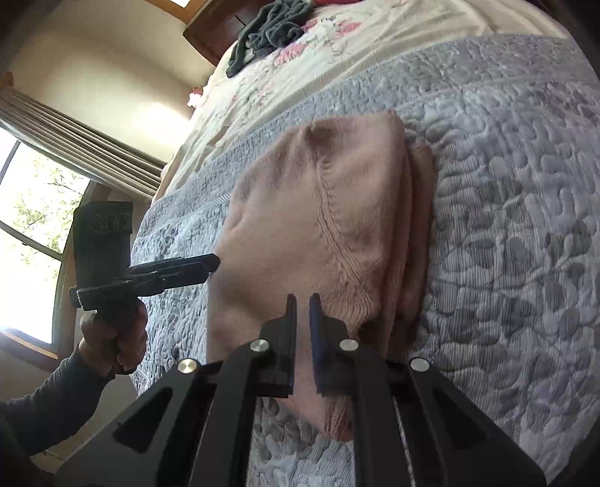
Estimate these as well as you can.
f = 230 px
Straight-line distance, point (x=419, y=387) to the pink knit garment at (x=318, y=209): 14.0 cm.
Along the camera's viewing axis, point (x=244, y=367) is 6.8 cm out.
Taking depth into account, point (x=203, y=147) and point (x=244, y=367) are 81.1 cm apart.
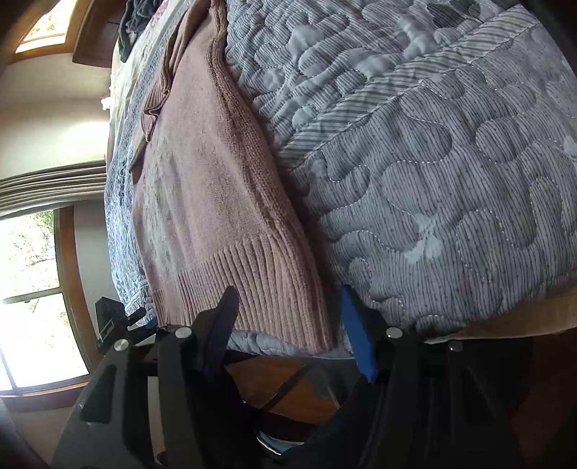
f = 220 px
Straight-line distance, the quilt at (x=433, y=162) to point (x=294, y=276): 9.9 cm.
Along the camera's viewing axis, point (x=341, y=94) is 10.6 cm out.
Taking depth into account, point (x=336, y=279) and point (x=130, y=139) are 81.8 cm apart.
